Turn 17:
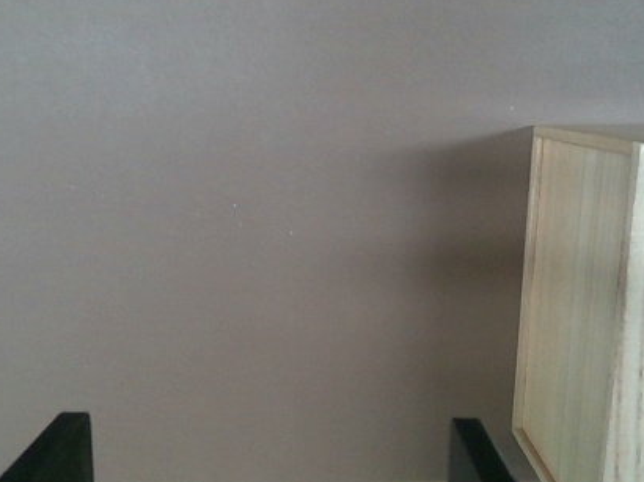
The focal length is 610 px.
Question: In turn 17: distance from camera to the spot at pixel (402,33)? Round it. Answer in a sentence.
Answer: That's 0.60 m.

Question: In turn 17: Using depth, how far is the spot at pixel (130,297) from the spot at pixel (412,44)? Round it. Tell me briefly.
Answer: Looks like 0.40 m.

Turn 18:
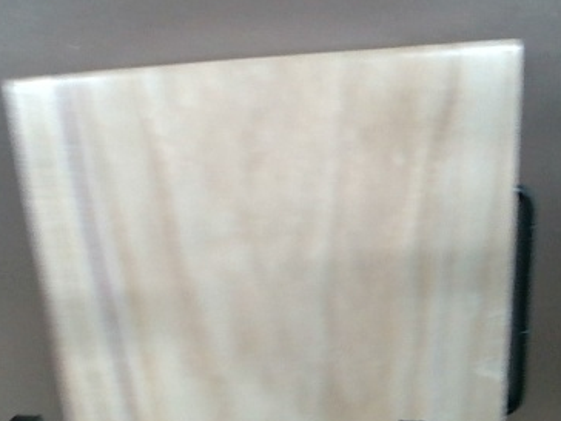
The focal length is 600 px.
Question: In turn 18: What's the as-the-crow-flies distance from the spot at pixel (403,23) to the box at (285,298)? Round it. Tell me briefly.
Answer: roughly 0.28 m

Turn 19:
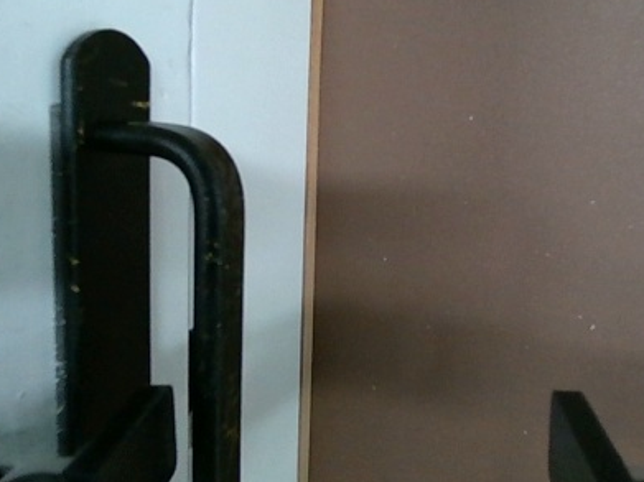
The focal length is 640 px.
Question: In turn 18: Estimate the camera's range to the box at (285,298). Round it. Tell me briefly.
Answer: Around 0.33 m.

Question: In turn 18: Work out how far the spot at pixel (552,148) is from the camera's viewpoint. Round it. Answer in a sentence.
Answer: That's 0.53 m.

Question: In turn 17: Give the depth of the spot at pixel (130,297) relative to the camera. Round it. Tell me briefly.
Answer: 0.66 m.

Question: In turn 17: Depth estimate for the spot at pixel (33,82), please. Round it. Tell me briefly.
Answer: About 0.61 m.

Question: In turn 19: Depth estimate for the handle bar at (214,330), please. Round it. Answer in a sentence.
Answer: Its depth is about 0.14 m.

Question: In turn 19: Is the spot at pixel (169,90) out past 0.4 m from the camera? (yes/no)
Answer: no

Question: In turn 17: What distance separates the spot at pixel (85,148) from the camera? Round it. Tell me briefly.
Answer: Estimated at 0.62 m.

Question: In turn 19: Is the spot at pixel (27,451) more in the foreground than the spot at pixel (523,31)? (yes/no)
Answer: yes

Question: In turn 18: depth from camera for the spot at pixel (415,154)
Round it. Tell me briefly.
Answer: Somewhere near 0.31 m.

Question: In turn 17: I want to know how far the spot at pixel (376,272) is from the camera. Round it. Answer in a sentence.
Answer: Its depth is about 0.66 m.

